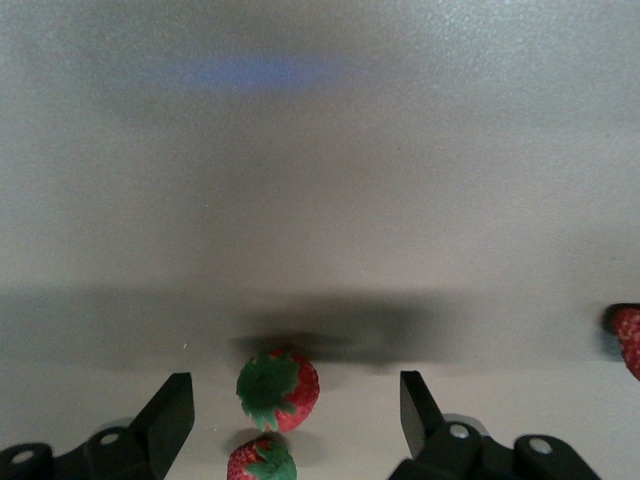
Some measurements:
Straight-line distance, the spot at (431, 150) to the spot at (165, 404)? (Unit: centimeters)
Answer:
Straight line: 12.0 centimeters.
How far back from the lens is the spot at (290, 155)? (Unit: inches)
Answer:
It's roughly 5.0 inches from the lens.
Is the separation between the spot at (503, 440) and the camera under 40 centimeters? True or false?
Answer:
true
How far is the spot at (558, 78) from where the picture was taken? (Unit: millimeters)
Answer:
Its depth is about 113 millimeters.
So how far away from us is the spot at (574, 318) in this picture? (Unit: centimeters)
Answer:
Maybe 15.5 centimeters.
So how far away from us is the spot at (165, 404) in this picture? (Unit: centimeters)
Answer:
12.7 centimeters.
